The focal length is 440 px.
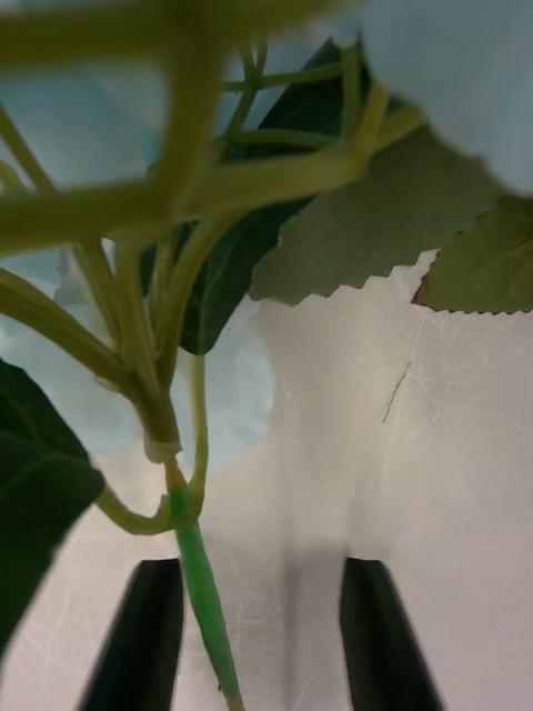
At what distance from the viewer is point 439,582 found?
113 millimetres

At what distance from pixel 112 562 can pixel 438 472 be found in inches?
3.58

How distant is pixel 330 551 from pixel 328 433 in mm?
34

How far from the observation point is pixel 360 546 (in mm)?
115

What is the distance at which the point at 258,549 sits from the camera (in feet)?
0.377

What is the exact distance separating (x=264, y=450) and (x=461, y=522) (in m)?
0.053

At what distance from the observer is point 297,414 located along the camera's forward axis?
0.359ft

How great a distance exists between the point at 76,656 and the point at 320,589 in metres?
0.073

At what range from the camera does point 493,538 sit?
11.0 cm

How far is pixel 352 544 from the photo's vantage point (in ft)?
0.377

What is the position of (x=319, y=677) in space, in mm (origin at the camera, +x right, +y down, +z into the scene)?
(16, 91, 122)

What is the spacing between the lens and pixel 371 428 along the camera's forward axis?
108mm

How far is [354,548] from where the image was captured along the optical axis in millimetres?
115

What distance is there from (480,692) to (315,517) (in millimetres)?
67

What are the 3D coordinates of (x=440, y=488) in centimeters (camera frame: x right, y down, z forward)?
(4.4, 3.3, 10.9)

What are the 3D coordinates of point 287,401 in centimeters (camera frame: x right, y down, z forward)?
(0.6, 1.2, 11.0)

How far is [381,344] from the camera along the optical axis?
0.105 m

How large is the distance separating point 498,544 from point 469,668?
36 millimetres
